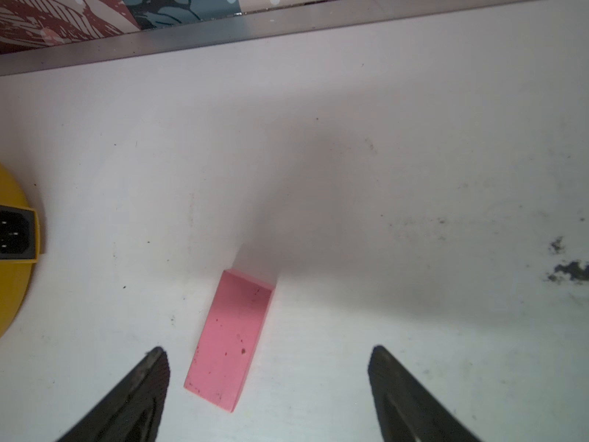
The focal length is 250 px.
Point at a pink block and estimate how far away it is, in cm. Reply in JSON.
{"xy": [227, 343], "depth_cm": 13.0}
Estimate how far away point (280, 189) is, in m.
0.150
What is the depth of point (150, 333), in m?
0.152
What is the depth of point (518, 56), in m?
0.137
